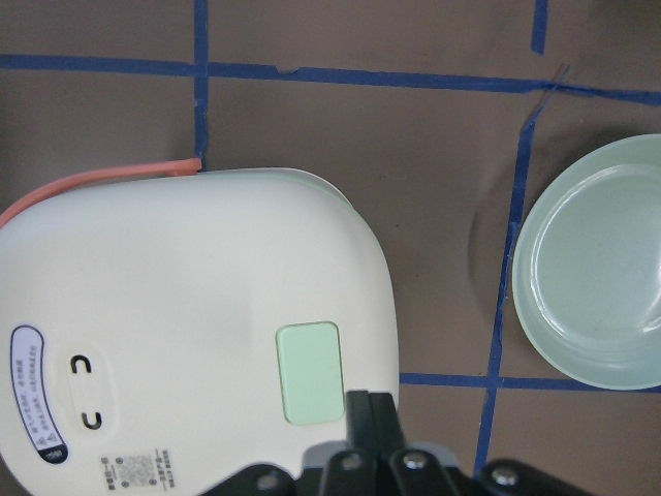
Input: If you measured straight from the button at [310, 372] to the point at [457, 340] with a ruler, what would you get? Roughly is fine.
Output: 23 cm
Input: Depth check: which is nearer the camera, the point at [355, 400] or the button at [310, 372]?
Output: The point at [355, 400]
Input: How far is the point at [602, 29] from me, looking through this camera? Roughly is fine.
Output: 35 cm
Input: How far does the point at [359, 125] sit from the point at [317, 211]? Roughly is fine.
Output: 18 cm
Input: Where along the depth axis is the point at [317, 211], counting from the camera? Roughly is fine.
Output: 20 cm
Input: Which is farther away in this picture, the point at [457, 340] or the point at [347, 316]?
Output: The point at [457, 340]
